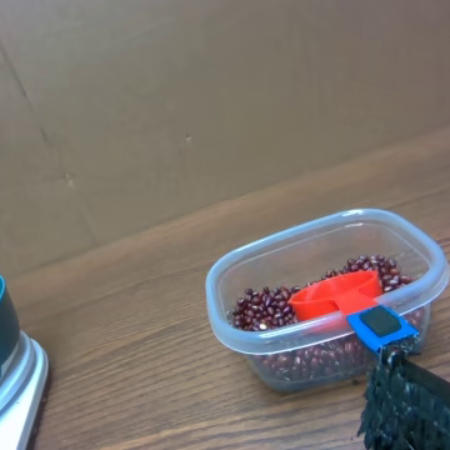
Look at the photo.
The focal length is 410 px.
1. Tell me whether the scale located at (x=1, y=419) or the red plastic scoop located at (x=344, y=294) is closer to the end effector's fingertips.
The red plastic scoop.
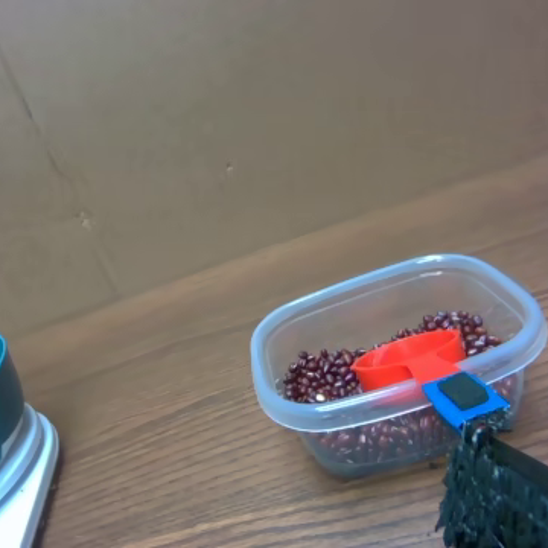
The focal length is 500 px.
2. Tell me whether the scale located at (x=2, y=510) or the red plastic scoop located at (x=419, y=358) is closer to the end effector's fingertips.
The red plastic scoop.
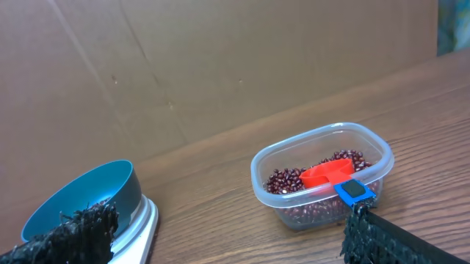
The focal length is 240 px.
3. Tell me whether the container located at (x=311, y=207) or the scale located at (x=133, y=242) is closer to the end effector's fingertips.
The container.
